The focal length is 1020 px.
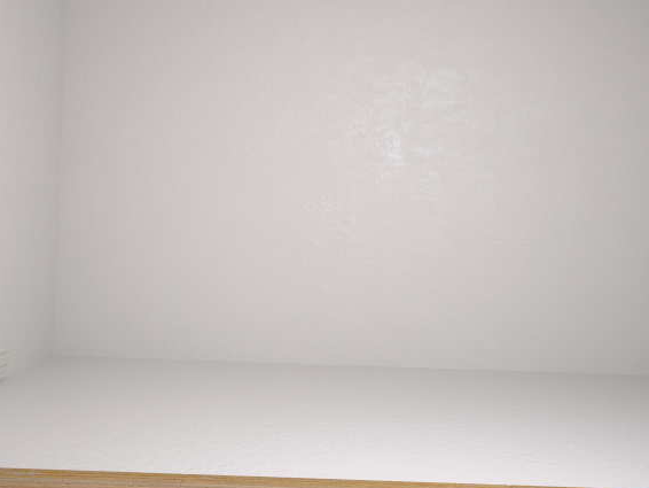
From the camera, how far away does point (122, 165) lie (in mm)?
7397

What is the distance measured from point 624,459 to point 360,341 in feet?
10.6

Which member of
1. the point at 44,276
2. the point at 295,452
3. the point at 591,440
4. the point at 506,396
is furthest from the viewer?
the point at 44,276

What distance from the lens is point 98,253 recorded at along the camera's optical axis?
739cm

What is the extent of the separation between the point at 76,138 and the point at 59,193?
422mm

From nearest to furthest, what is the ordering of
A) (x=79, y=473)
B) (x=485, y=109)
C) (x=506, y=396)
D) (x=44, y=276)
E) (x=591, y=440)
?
(x=79, y=473) → (x=591, y=440) → (x=506, y=396) → (x=44, y=276) → (x=485, y=109)

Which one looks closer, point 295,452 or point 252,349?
point 295,452

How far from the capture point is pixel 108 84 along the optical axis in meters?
7.39

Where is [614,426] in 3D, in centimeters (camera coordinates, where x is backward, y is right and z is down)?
(-521, 147, 92)

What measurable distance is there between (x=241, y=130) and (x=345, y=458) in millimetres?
3738

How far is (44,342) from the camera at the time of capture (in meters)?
7.09

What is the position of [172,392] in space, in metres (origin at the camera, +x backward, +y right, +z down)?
(-5.81, -0.87, 0.85)

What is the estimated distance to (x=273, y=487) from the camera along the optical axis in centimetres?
358

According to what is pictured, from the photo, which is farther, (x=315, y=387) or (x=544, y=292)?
(x=544, y=292)

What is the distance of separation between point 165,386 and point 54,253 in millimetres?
1799

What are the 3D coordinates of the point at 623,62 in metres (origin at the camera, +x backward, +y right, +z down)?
(-7.50, 2.19, -1.33)

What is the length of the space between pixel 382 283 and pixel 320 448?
3.17 m

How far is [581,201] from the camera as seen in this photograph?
749 centimetres

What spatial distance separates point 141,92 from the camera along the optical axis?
7.40 metres

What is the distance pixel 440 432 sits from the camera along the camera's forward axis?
4857 millimetres

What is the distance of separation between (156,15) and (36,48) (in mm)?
1119

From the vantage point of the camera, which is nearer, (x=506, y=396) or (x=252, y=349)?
(x=506, y=396)

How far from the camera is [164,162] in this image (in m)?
7.41
